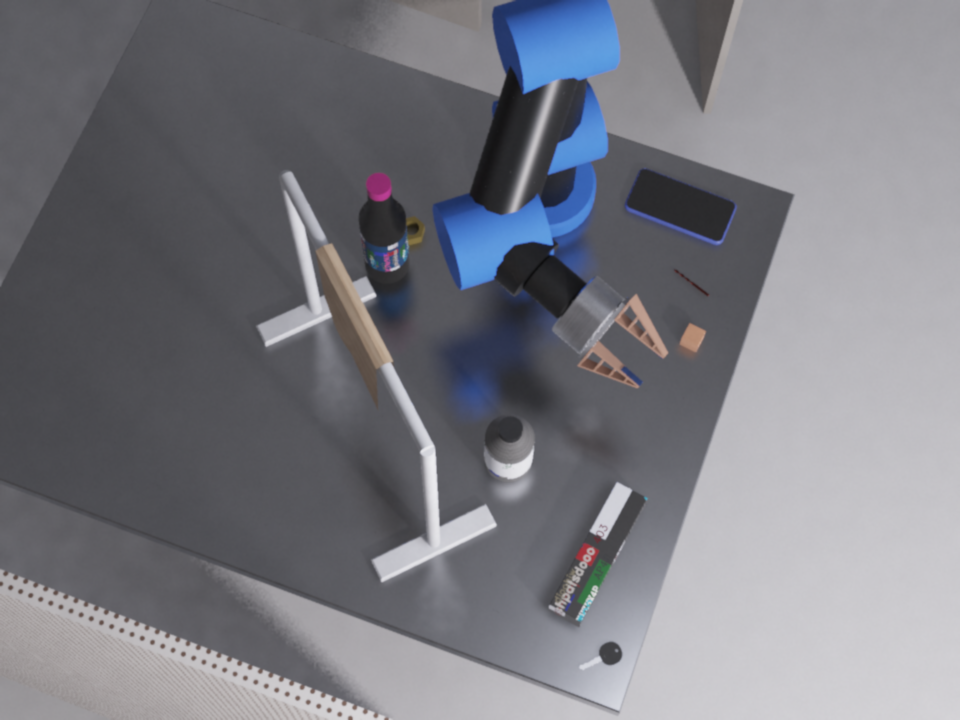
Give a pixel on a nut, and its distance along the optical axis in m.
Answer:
(417, 225), 2.143 m

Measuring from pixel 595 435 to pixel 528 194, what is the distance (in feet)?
1.182

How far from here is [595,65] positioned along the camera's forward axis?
5.941 feet

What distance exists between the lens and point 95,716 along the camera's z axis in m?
2.546

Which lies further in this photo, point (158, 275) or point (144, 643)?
point (158, 275)

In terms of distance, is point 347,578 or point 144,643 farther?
point 347,578

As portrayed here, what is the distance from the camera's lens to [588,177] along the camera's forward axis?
2.146 metres

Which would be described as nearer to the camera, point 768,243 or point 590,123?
point 590,123

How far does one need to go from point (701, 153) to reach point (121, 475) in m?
1.352

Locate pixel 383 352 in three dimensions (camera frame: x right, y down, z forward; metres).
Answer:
(-0.101, -0.008, 1.663)

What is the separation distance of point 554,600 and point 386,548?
22.3 cm

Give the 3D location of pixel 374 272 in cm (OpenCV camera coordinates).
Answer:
(-13.9, -11.6, 210.1)

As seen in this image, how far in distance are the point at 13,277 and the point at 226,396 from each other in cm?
33.8

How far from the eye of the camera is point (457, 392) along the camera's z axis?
2.070 metres

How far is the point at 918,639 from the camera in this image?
2.602 m

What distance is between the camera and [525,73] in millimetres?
1784

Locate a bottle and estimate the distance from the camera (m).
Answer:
(508,448), 1.935 m

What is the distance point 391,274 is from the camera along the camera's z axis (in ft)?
6.887

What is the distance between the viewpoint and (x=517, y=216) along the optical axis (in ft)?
6.103
